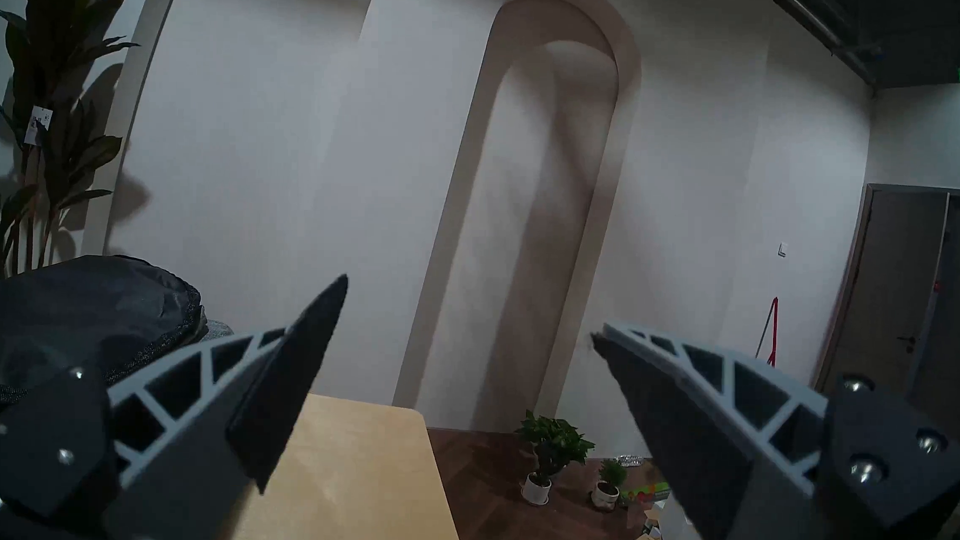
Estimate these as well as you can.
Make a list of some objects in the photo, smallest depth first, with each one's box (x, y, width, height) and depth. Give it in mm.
green potted plant: [591, 459, 36, 52]; 1549 mm
green potted plant: [515, 410, 80, 95]; 1617 mm

